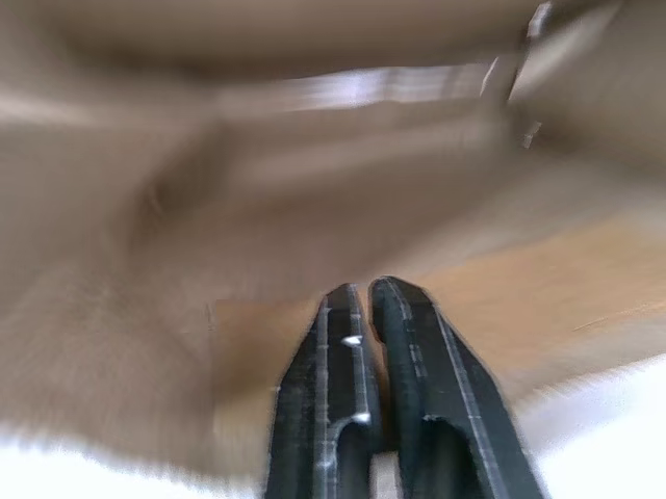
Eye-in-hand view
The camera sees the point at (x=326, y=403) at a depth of 6.2 cm.
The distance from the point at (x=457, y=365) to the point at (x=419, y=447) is 1.4 cm.
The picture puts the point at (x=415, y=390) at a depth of 6.3 cm.
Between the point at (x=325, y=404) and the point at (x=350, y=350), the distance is 1.1 cm.
